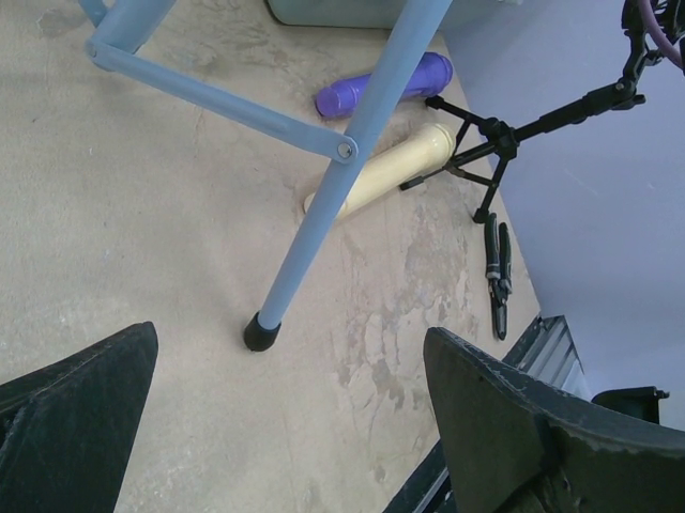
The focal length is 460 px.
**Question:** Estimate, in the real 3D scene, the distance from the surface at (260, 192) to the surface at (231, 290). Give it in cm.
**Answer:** 8.0cm

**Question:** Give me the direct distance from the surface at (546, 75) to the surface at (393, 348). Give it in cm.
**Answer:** 49.3cm

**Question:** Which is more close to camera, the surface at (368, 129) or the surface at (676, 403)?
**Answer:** The surface at (368, 129)

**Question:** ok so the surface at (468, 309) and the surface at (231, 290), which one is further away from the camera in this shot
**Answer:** The surface at (468, 309)

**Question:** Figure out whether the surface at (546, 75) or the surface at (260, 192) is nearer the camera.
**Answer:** The surface at (260, 192)

